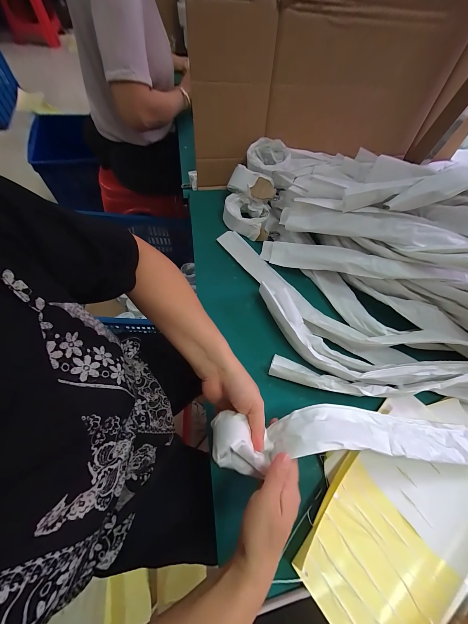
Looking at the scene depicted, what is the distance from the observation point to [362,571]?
0.979ft

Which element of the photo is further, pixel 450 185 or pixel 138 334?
pixel 138 334

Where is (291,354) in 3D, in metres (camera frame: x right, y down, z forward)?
(0.106, 0.077, 0.426)

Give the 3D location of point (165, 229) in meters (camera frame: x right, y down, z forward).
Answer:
(-0.315, -0.382, 1.077)

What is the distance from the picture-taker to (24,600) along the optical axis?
15.3 cm

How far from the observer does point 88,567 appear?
27.1 cm

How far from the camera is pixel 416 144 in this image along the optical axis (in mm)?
611

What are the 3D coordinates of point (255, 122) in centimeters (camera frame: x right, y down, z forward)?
(6.8, -60.6, 74.7)

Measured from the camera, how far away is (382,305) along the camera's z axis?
0.472 meters

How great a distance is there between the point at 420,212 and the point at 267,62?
1.272 feet

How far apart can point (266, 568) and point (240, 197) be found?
1.975 ft

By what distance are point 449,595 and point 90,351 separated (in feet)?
1.685

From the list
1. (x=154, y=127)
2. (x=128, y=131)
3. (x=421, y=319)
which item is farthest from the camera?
(x=128, y=131)

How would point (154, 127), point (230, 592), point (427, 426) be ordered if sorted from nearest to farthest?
point (230, 592)
point (427, 426)
point (154, 127)

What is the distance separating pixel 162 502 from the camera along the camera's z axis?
42.3cm

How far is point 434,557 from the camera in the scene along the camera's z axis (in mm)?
306

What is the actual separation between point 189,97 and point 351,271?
0.787 meters

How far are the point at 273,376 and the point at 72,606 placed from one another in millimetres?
1112

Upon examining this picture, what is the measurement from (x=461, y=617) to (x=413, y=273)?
0.473 m

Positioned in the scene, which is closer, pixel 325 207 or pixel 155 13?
pixel 325 207

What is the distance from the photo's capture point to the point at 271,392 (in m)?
0.398

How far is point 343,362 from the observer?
0.406 m

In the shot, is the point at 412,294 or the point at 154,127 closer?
the point at 412,294
